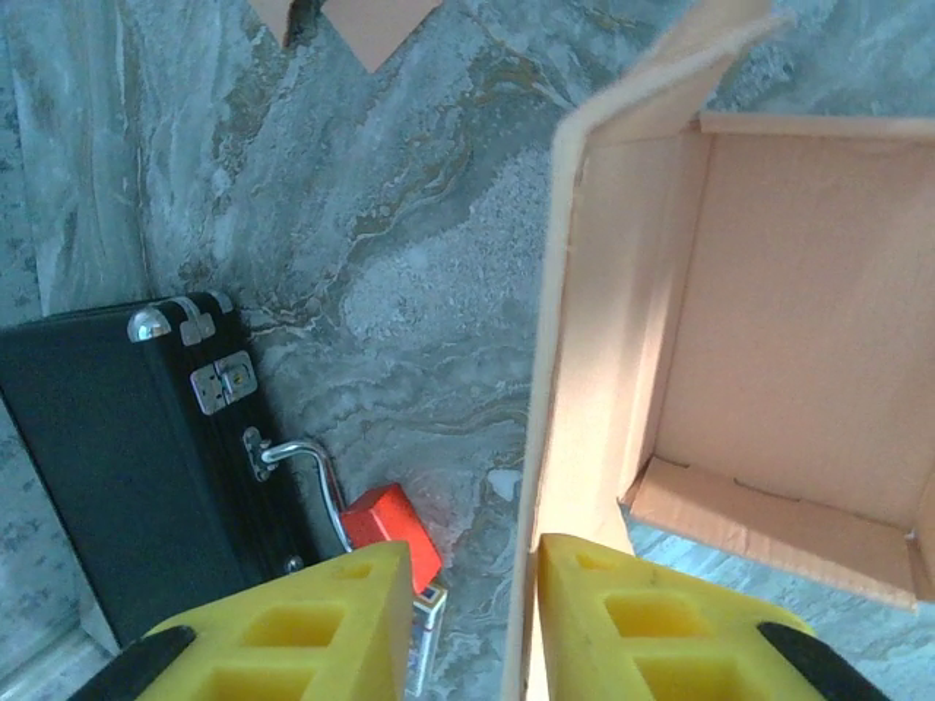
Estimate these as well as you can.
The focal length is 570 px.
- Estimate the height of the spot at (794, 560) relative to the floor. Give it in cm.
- 4.0 cm
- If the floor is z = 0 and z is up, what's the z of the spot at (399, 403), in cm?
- 0.0 cm
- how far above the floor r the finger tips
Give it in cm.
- 17.4 cm
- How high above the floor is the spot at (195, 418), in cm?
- 5.7 cm
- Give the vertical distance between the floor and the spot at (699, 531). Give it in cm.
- 4.0 cm
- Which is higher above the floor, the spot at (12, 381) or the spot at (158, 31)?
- the spot at (12, 381)
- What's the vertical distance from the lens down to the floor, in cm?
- 23.9 cm
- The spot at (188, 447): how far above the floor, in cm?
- 6.4 cm
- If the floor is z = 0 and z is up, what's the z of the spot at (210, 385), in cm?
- 4.3 cm
